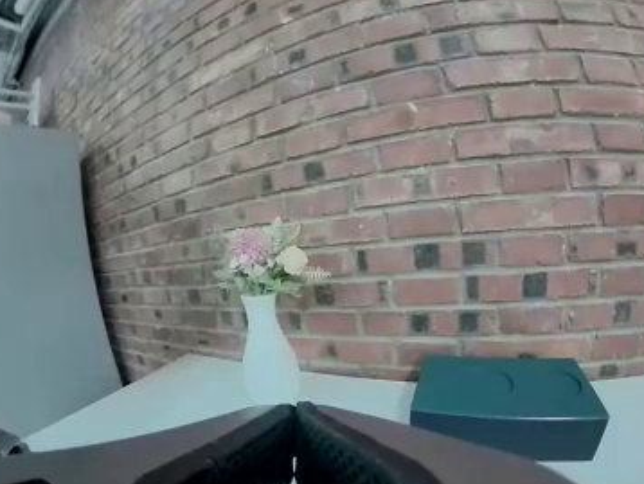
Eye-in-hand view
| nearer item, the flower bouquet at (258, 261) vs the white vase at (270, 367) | flower bouquet |
